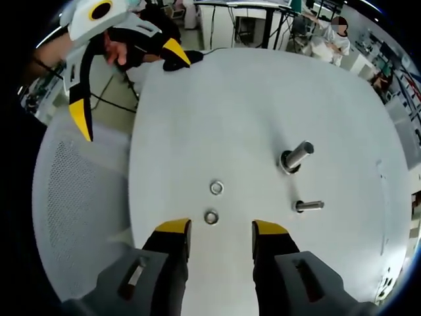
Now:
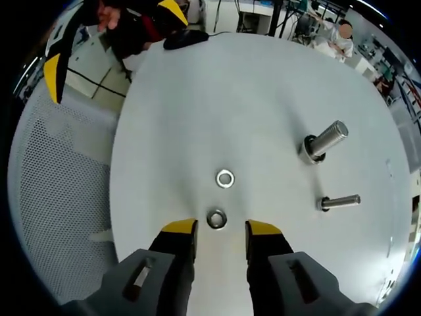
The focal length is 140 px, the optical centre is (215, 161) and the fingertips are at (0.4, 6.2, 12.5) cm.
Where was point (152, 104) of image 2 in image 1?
[159, 128]
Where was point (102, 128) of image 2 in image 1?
[118, 148]
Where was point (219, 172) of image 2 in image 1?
[212, 182]
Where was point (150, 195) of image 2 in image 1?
[162, 201]
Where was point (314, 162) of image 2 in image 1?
[290, 173]
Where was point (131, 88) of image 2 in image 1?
[138, 110]
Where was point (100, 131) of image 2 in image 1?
[116, 151]
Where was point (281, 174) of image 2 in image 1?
[261, 183]
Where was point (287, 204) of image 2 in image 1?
[266, 207]
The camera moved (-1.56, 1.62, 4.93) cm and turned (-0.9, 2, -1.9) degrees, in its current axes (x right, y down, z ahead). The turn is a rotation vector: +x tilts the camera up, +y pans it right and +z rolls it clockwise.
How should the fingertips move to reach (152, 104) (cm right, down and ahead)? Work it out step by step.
Match in image 1: (159, 128)
Lens distortion: too large to triangulate
Depth ≈ 17.8 cm
Right of the camera ≈ -9.2 cm
Down from the camera ≈ -8.3 cm
Offset = (right, down, depth) − fingertips = (-9.2, -8.3, 17.8) − (0.4, 6.2, 12.5) = (-9.6, -14.5, 5.3) cm
Would closing now pinch that exact spot? no
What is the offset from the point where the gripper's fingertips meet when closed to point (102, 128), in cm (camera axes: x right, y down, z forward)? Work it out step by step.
Match in image 1: (118, 148)
Lens distortion: too large to triangulate
Depth ≈ 15.8 cm
Right of the camera ≈ -17.3 cm
Down from the camera ≈ -5.0 cm
Offset = (right, down, depth) − fingertips = (-17.3, -5.0, 15.8) − (0.4, 6.2, 12.5) = (-17.7, -11.2, 3.3) cm
Would closing now pinch that exact spot? no
